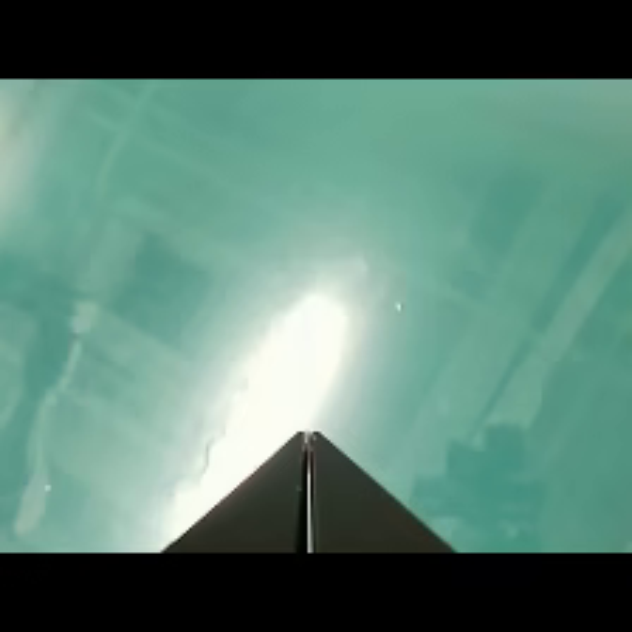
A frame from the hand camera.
The point at (111, 359) — depth (m)?
0.432

Next, the distance between the point at (359, 198) and the point at (238, 399). Report lengths in m.
0.147

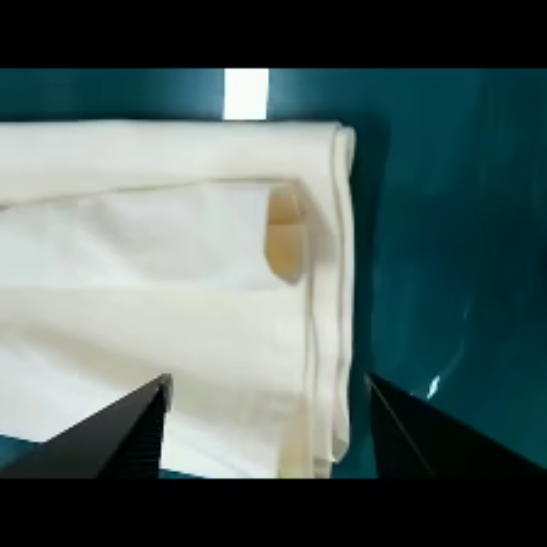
The point at (81, 94) — depth (m)?
0.237

Next, the distance between the point at (86, 86) and the point at (81, 94). Report lengths in m.
0.004

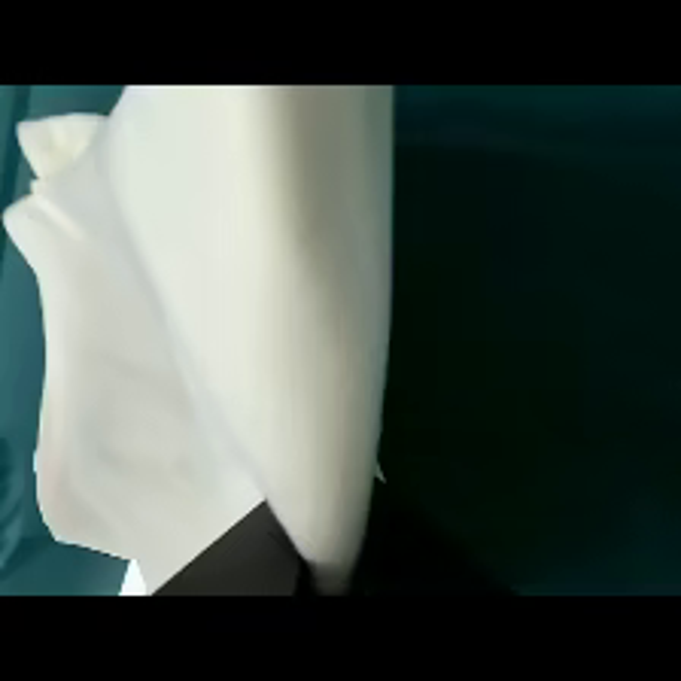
The point at (220, 554) — depth (m)?
0.141

Next, the distance between the point at (235, 573) and the point at (220, 554). Report lengths in m.
0.009

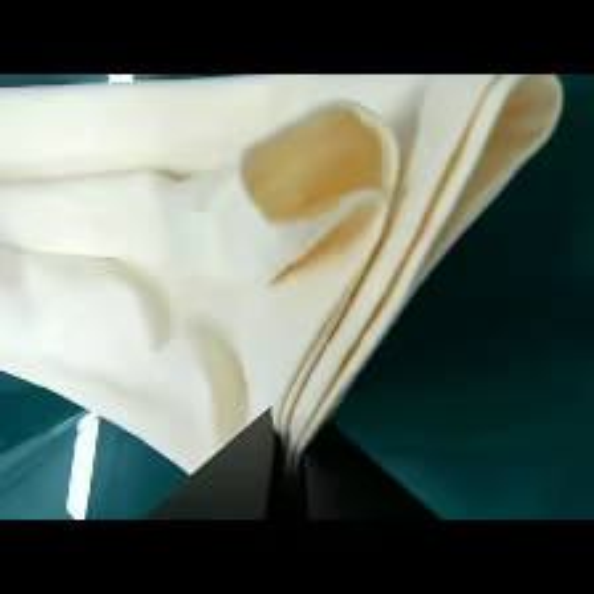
The point at (176, 499) — depth (m)?
0.134

Next, the distance between the point at (120, 502) and the point at (346, 491). Report lengths in m.
0.155

